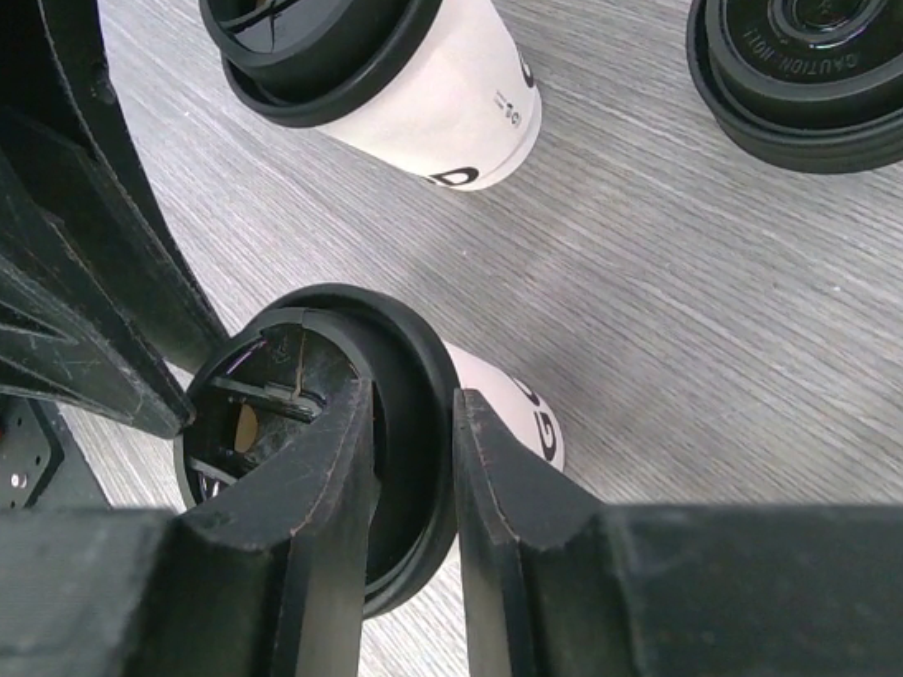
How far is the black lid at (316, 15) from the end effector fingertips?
11.4 cm.
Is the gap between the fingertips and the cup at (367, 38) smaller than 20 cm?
Yes.
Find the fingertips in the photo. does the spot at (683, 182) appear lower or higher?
Higher.
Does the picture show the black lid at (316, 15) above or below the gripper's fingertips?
Above.
